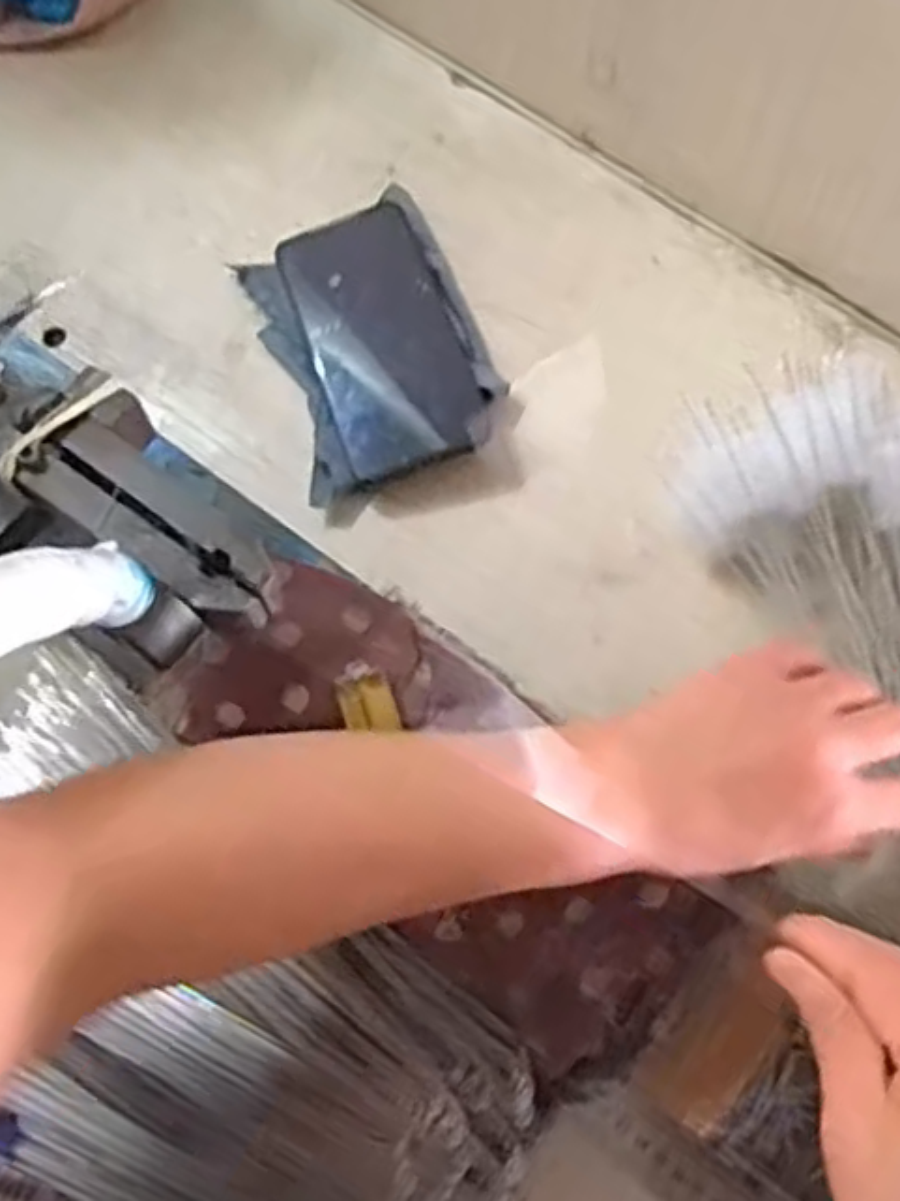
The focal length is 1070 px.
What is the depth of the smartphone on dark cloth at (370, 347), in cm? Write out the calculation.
Endpoints: (307, 228), (422, 468)
Actual size ≈ 14.4 cm
Size in pixels = √((422 − 307)² + (468 − 228)²) = 266 px
Distance = focal length × actual size / size in pixels = 1070 × 14.4 / 266 = 57.9 cm
